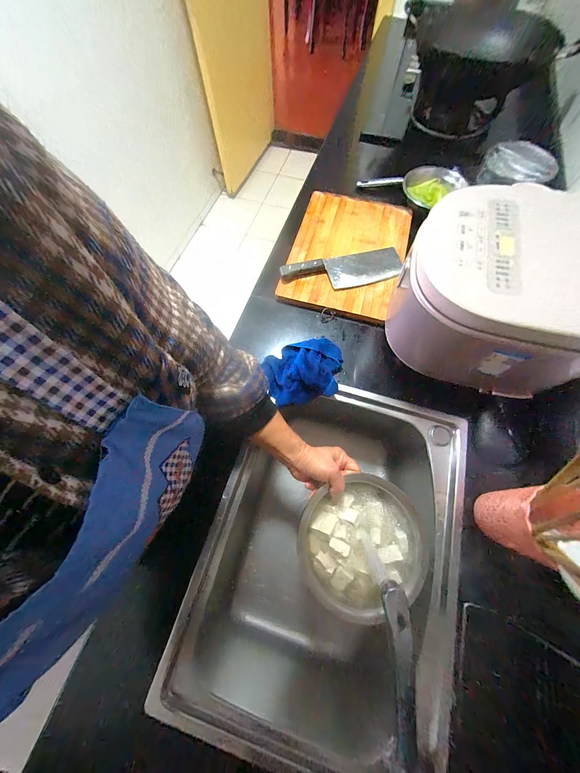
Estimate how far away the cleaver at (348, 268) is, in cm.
55.7
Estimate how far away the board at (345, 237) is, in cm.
58.8
